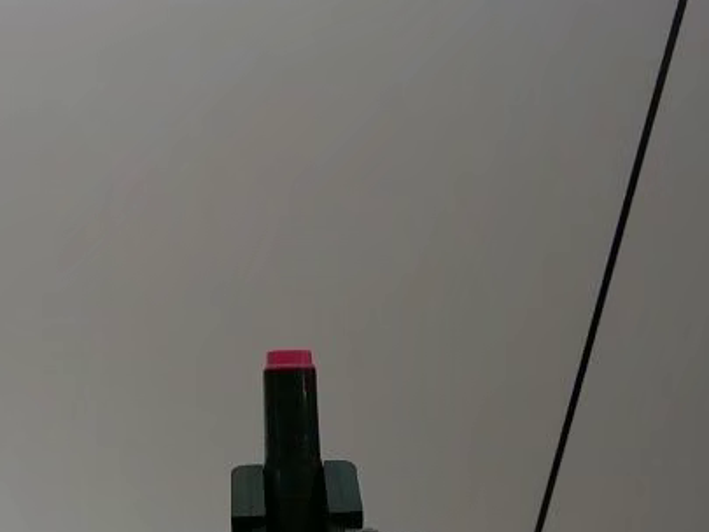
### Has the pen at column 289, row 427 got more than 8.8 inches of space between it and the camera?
No.

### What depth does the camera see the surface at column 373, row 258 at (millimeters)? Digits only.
392

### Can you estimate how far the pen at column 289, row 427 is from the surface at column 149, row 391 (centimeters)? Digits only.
30.3

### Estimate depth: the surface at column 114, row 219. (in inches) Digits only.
16.5

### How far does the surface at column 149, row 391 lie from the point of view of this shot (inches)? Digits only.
16.8

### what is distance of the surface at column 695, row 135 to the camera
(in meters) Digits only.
0.352

